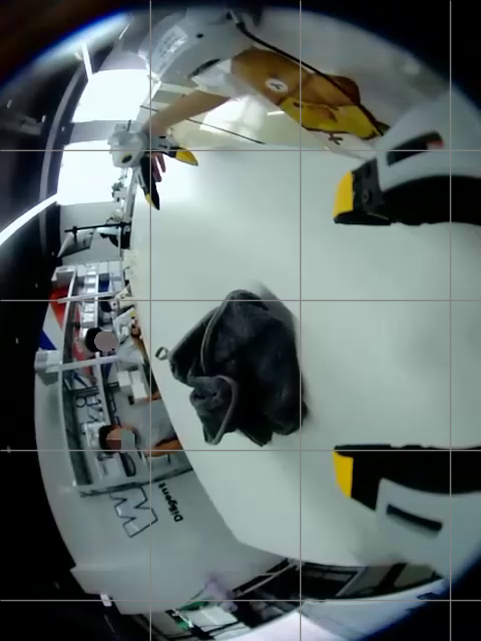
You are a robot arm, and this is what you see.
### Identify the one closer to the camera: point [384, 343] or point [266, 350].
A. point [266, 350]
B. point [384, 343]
B

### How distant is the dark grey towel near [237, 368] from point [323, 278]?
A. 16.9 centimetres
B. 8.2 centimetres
A

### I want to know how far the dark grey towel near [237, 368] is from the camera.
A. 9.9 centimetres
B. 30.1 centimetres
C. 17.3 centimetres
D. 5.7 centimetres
B

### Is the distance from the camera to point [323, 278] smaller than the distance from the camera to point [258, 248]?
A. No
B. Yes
B

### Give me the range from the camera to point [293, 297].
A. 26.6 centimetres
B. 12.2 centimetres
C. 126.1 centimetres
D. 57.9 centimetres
A

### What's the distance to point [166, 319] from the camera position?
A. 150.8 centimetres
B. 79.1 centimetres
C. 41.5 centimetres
B

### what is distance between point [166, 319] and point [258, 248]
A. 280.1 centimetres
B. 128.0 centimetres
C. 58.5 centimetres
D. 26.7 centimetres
C

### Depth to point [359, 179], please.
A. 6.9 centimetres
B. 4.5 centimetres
A

